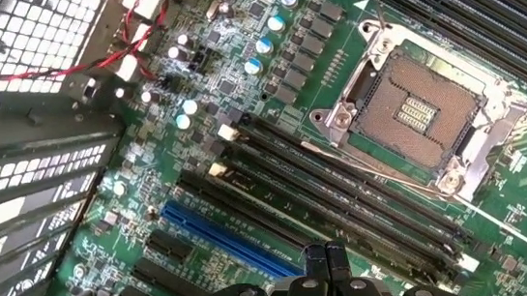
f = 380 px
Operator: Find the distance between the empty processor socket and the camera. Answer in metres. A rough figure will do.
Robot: 0.21 m
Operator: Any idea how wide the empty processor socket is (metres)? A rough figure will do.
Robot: 0.06 m
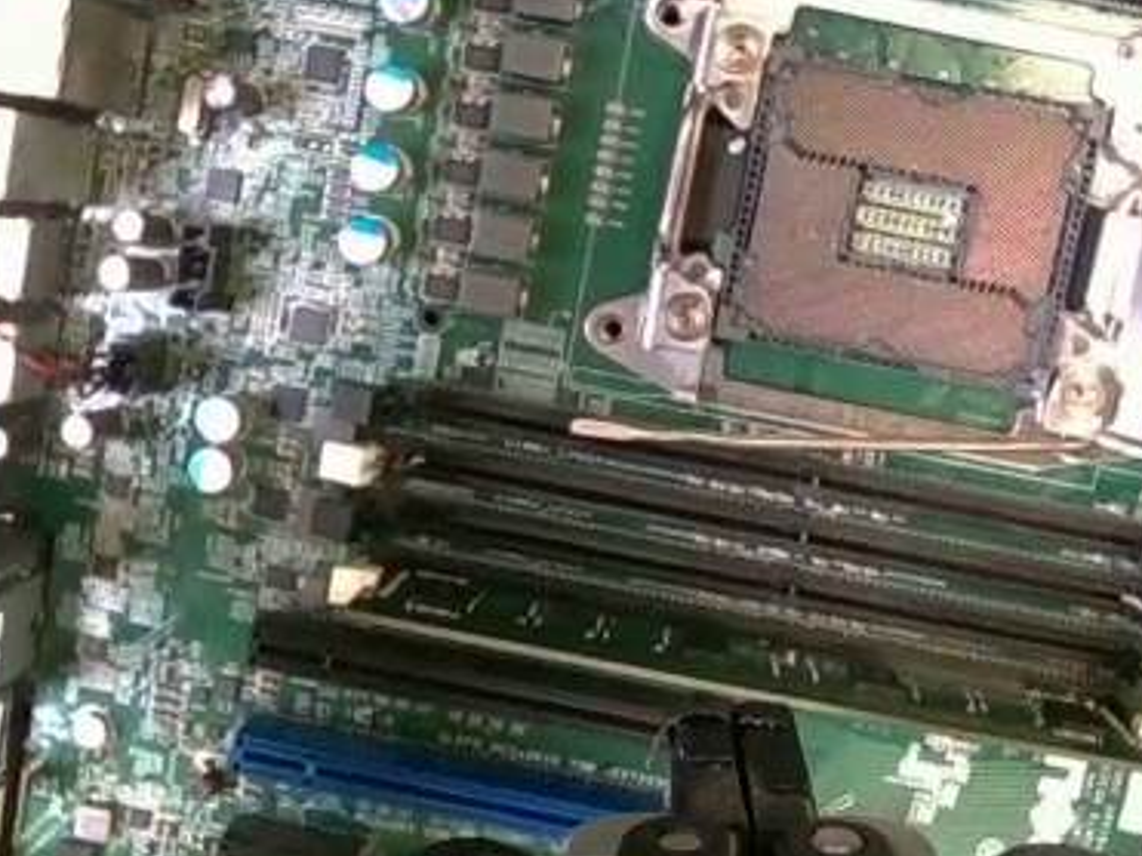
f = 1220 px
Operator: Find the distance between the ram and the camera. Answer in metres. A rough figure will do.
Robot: 0.21 m
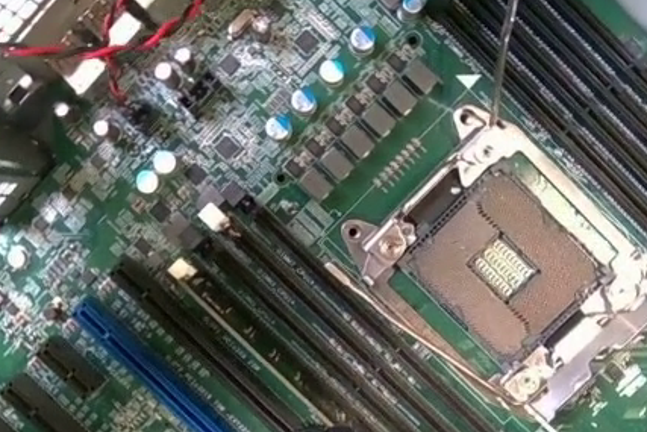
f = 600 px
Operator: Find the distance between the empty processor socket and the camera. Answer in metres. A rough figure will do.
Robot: 0.21 m
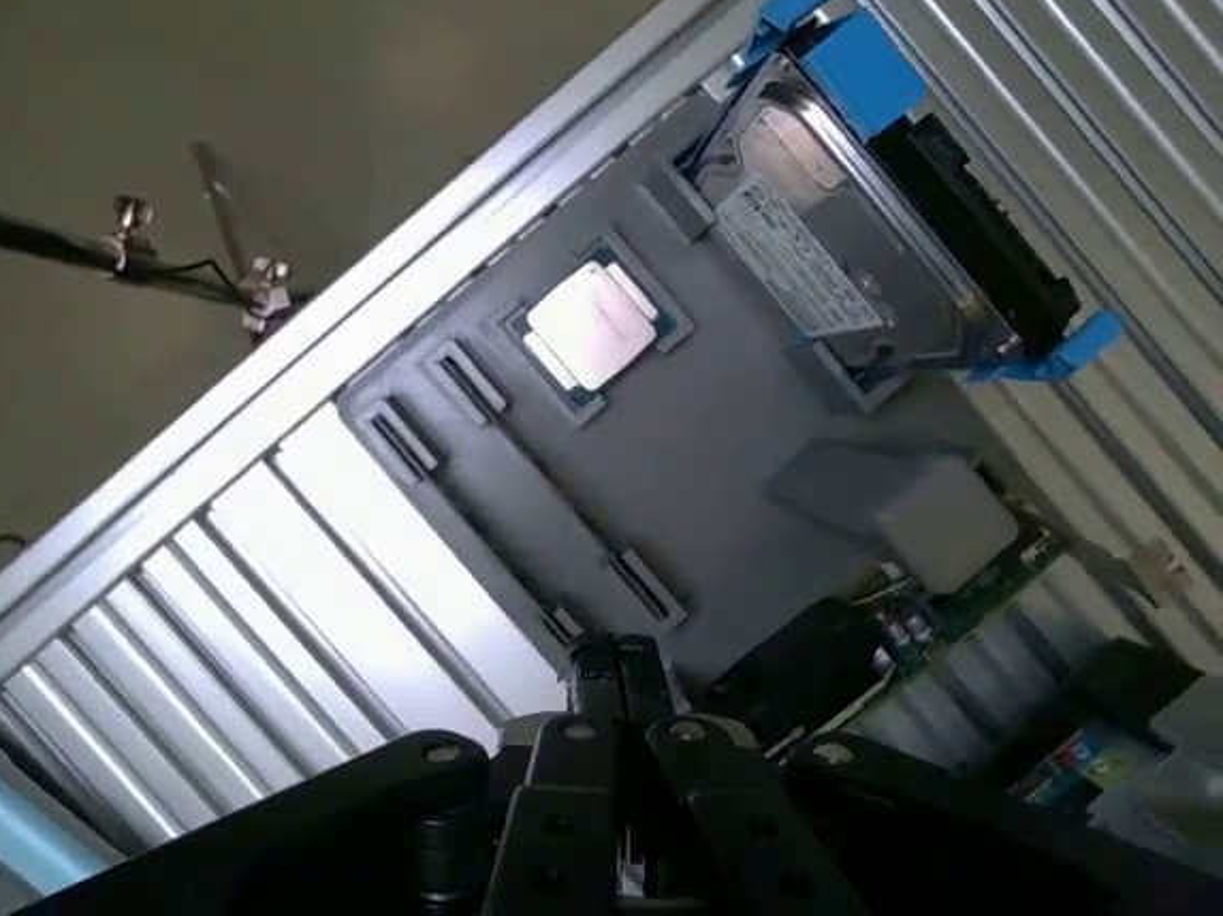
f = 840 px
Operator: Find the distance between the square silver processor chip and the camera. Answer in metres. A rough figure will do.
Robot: 0.34 m
